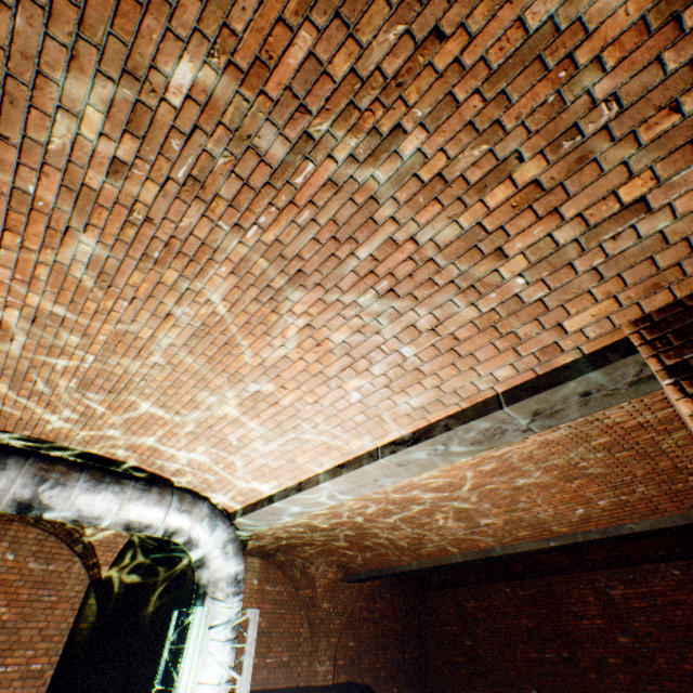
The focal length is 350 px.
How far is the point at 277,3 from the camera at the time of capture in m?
1.28

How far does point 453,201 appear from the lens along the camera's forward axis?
181cm

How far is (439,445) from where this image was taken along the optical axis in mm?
3020

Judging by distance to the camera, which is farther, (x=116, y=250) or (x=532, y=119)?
(x=116, y=250)

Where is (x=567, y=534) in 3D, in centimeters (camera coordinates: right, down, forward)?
(385, 327, 602)

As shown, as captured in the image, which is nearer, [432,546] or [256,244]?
[256,244]

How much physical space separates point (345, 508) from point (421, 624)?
9372 millimetres

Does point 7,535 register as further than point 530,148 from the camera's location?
Yes

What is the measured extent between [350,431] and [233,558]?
2.67 metres

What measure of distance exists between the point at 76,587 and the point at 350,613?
23.3 feet

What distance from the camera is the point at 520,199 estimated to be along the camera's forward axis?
1.77 metres

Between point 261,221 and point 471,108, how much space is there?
45.5 inches

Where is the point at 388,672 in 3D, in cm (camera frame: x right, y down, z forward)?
(120, 942, 1000)

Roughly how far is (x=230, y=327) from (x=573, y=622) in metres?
12.0

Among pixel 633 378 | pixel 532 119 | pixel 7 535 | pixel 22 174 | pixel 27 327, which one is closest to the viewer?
pixel 532 119

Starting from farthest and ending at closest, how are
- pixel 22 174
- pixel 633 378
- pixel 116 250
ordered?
pixel 633 378 > pixel 116 250 > pixel 22 174

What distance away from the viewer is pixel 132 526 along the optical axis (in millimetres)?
4039

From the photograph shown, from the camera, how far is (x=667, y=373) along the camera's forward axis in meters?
1.87

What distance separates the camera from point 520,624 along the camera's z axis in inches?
390

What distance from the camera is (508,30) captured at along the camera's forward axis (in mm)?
1338

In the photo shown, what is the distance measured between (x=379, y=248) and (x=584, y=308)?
51.1 inches

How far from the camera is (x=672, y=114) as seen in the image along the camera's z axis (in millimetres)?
1472

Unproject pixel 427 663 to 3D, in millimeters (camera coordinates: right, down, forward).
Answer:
(2581, 10133, 11086)
